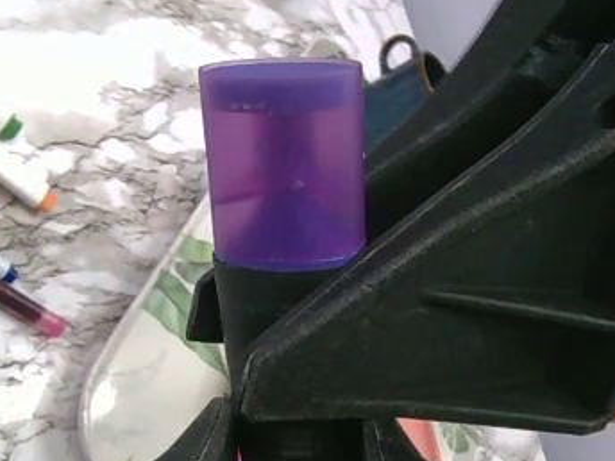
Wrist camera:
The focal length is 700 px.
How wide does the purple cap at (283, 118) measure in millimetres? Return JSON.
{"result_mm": 25}
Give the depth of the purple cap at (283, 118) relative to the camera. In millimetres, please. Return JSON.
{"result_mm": 106}
